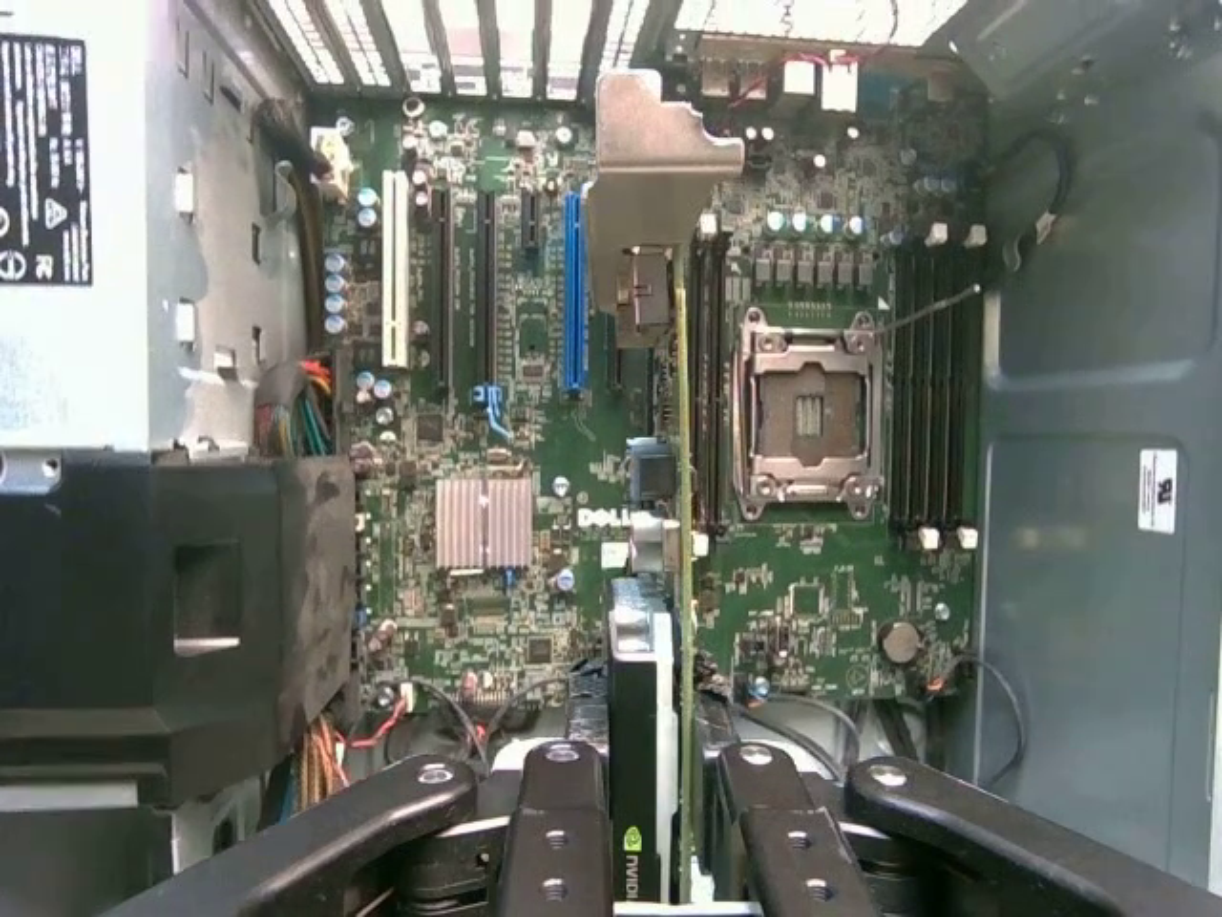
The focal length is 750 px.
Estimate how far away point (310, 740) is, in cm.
28.5
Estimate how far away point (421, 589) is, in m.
0.354
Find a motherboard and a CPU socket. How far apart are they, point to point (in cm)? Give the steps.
Motherboard: pixel (506, 434), depth ≈ 34.7 cm
CPU socket: pixel (808, 383), depth ≈ 36.8 cm
Difference in the image plane ≈ 14.7 cm
Depth difference = 36.8 - 34.7 = 2.1 cm
Distance = sqrt(difference in the image plane^2 + depth difference^2) = sqrt(14.7^2 + 2.1^2) = 14.8 cm
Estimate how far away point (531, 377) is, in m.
0.355
